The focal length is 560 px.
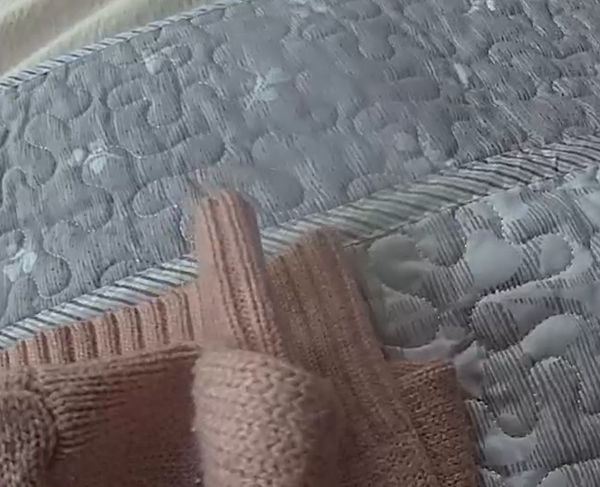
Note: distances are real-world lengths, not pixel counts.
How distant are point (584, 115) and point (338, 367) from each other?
0.16 metres

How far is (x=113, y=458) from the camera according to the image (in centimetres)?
12.2

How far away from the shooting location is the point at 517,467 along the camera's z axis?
0.16m

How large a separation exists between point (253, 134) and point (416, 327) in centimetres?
10.8

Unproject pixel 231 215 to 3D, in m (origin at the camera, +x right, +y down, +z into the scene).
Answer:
(-0.020, -0.008, 0.164)

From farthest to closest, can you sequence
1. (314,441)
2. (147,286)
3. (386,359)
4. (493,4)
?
(493,4), (147,286), (386,359), (314,441)

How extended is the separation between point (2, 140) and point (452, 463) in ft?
0.86

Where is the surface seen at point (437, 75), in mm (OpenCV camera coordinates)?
(63, -79, 244)

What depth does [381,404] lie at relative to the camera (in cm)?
16.2

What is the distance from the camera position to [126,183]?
0.772 feet

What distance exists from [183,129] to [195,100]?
0.055 ft

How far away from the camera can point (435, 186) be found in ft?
0.69

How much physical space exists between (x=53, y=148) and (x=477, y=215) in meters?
0.20

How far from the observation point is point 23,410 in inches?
4.41

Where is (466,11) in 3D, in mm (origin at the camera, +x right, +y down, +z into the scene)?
(89, -126, 270)

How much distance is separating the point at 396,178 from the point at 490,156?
0.04m

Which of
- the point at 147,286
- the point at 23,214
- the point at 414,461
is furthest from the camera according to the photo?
the point at 23,214

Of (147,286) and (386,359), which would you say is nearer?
(386,359)

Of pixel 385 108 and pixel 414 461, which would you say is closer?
pixel 414 461

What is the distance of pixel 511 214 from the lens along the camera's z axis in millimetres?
197

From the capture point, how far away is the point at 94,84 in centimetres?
26.6

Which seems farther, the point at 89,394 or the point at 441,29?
the point at 441,29

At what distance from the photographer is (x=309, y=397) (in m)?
0.10
